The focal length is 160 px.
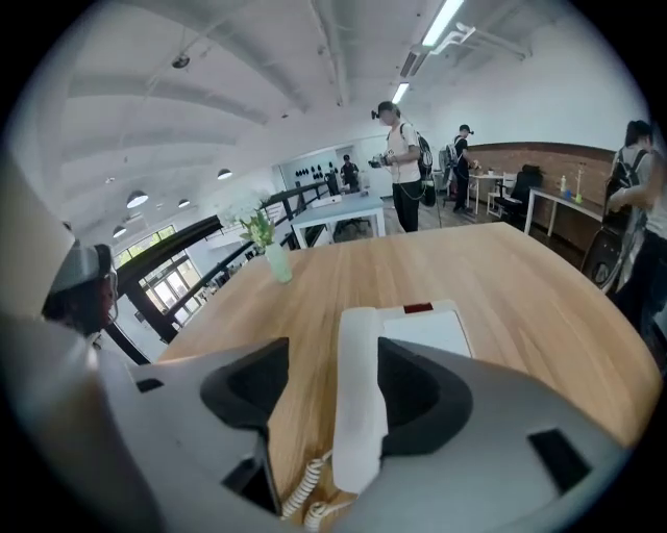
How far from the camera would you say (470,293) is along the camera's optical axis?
0.859 ft

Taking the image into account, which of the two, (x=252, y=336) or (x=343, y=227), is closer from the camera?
(x=252, y=336)

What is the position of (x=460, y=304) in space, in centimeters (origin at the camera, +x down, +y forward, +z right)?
(7.9, 24.9, 24.4)

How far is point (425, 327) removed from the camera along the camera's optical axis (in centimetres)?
17.3

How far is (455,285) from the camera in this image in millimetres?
291

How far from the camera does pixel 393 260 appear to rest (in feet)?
1.444

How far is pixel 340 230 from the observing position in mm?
3245

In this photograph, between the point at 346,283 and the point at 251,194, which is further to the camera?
the point at 346,283

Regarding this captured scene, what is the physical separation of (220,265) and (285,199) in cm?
102.3

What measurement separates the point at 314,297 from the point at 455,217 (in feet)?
11.082

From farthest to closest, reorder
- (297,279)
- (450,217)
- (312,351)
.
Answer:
(450,217) > (297,279) > (312,351)

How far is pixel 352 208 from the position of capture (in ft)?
4.113

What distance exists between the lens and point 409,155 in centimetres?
122.8

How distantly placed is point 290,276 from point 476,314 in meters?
0.472

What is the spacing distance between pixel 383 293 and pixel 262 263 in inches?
21.13

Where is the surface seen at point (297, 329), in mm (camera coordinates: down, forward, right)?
(137, 308, -74)

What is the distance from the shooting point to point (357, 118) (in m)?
3.928

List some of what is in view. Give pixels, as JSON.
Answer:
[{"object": "handset", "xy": [359, 396]}]
